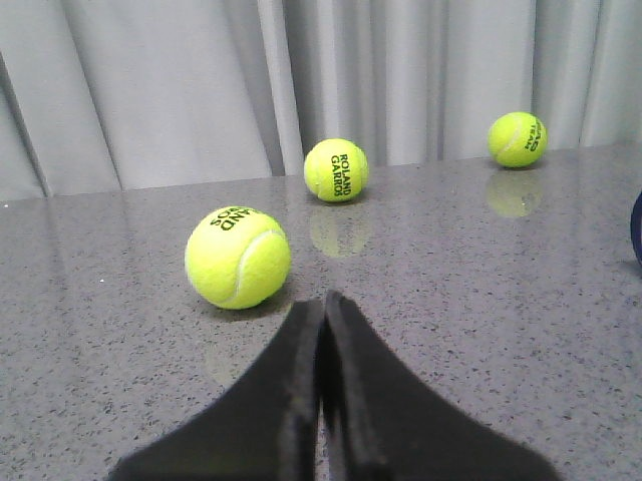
The depth of point 103,292 is 378 mm.
From where the picture was taken, point 557,304 is about 308 mm away.
The camera is separated from point 516,298 by 318 mm.
Between point 220,438 and point 387,61, the more distant from the lens is point 387,61.
The actual distance between point 137,23 and point 557,304 is close to 545 mm.
Point 137,23 lies at roughly 592 mm from the camera.
